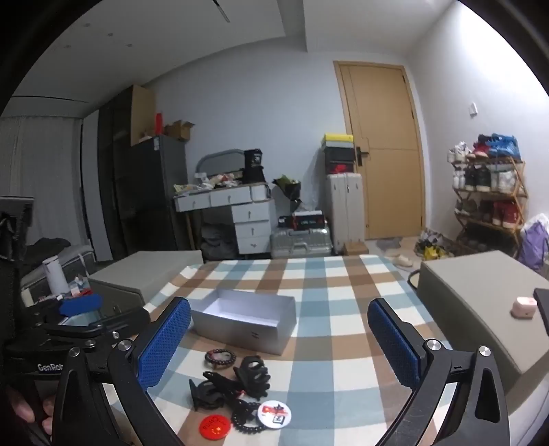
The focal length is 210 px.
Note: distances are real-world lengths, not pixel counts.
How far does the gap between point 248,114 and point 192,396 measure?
2.453 meters

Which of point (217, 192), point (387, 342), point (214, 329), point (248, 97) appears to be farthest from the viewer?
point (248, 97)

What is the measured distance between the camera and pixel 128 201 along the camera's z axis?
2048mm

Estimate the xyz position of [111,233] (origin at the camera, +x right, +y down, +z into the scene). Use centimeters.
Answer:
(-233.2, -5.6, 222.0)

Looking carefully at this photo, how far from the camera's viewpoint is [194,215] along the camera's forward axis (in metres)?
2.294

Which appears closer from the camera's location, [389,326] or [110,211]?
[389,326]

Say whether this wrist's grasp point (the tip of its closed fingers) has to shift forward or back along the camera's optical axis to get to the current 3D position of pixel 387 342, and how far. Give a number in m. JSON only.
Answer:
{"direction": "back", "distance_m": 0.049}

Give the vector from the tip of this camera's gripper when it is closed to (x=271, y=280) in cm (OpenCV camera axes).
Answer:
(-2.8, 9.0, 47.8)

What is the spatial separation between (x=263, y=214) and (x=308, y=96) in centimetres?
142.2

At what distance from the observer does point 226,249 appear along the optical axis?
2088 millimetres

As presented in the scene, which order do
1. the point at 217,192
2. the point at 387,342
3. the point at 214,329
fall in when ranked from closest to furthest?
the point at 387,342 → the point at 214,329 → the point at 217,192

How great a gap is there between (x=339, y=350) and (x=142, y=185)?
2398 millimetres

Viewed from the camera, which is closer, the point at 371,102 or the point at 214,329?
the point at 214,329

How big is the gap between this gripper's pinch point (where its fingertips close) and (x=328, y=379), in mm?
219

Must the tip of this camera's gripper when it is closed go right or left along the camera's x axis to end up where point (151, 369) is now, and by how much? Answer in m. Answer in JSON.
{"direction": "left", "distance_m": 0.052}

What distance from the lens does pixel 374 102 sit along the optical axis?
184.7cm

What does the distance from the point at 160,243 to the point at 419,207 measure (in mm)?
2980

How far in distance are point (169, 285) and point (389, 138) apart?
2.416 meters

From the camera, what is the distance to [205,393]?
20.8 cm

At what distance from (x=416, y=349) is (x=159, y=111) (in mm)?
3208

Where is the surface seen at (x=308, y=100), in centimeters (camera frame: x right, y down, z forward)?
(30.6, -149.2, 194.5)

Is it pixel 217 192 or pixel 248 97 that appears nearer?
pixel 217 192

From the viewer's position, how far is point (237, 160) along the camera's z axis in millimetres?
2139

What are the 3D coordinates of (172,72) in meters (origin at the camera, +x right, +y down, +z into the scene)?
(-1.496, -2.282, 1.962)

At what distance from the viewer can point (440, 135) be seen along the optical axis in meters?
1.527

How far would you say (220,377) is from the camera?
250 mm

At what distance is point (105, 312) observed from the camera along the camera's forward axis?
600mm
